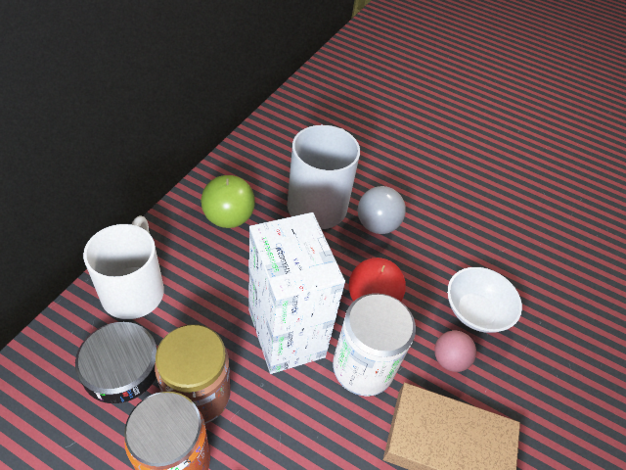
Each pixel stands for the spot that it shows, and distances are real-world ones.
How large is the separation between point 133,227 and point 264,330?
0.641 ft

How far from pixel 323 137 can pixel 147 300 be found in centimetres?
31.6

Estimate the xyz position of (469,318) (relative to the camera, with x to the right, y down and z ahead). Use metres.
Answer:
(0.202, 0.107, 0.696)

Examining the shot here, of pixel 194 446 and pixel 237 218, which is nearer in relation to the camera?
pixel 194 446

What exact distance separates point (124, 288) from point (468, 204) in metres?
0.511

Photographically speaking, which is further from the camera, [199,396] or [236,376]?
[236,376]

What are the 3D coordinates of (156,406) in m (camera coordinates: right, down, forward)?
(-0.140, 0.153, 0.484)

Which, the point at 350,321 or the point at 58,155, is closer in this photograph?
the point at 350,321

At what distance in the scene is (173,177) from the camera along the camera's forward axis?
121.9 centimetres

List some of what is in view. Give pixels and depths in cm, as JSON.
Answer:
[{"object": "mug", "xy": [121, 259], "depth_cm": 67.6}, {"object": "bowl", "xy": [484, 300], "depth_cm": 71.6}]

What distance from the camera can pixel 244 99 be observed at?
4.428ft

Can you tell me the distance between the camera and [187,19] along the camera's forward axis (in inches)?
39.70

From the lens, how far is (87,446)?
560 millimetres

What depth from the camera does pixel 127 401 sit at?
59.2 cm

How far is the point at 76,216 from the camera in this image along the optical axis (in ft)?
3.219

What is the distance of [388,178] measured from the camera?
0.845 meters

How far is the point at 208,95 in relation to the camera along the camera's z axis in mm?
1195

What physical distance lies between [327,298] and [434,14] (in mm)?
871
